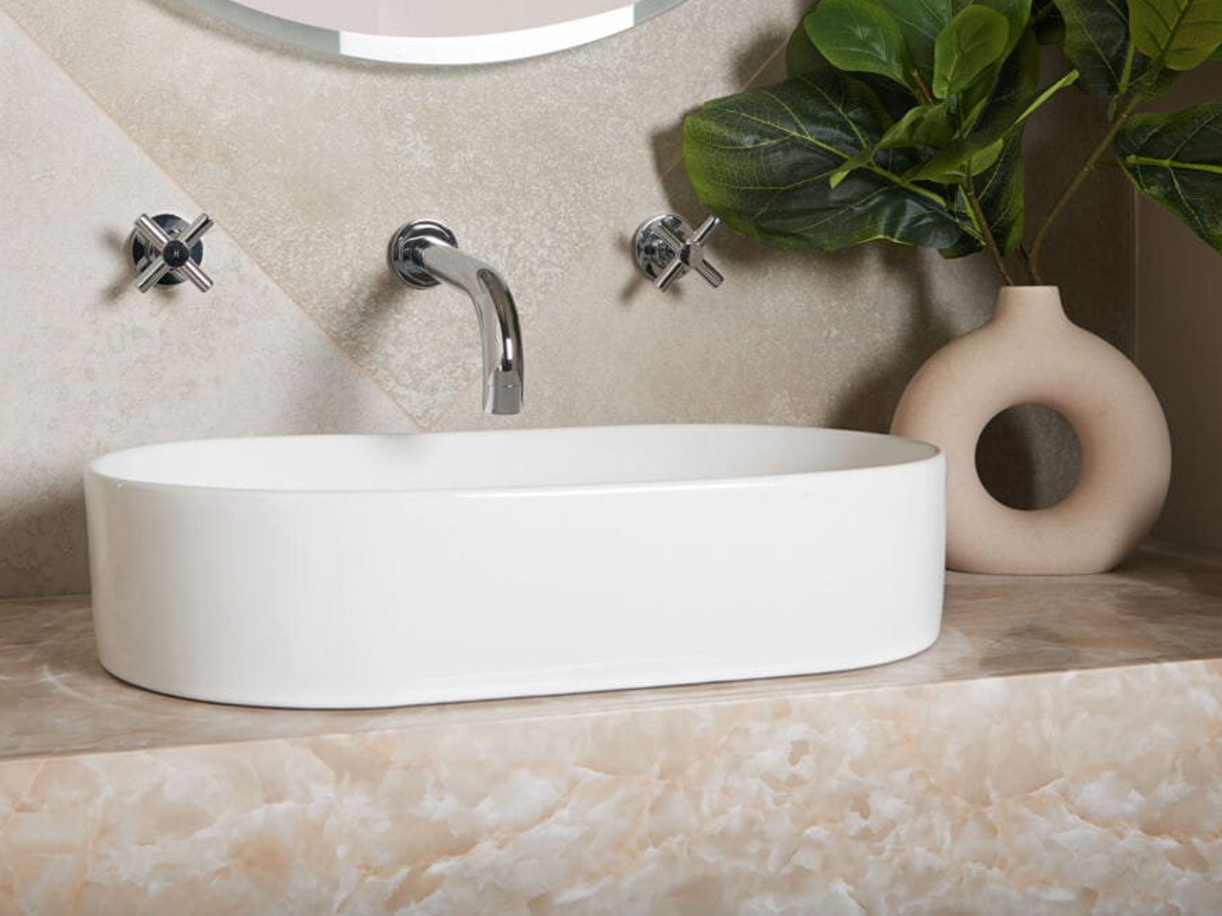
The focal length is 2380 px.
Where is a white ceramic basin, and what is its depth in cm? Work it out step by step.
Position in the image: (511, 563)
Edges: (93, 575), (942, 545)
Span in the image = sqrt((942 - 93)^2 + (575 - 545)^2) = 850 px
Actual span: about 50.5 cm
Distance from the camera = focal length * actual span / span in the image = 2380 * 50.5 / 850 = 141.4 cm
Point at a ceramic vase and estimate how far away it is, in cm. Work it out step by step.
Position in the image: (1082, 402)
Edges: (1001, 291), (1100, 571)
Span in the image = sqrt((1100 - 1001)^2 + (571 - 291)^2) = 297 px
Actual span: about 22.0 cm
Distance from the camera = focal length * actual span / span in the image = 2380 * 22.0 / 297 = 176.3 cm
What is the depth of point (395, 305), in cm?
179.2
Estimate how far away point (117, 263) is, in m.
1.73
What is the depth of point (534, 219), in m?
1.83
